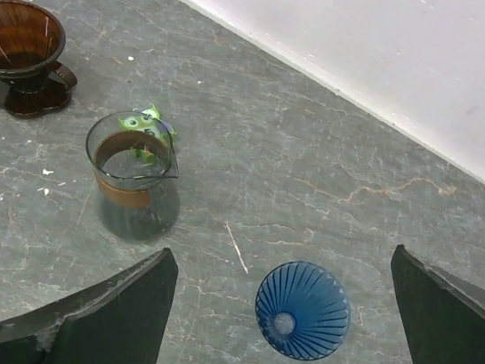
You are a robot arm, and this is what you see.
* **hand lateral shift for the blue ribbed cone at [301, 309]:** Right: 2 cm
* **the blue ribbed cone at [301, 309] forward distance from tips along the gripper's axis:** 10 cm
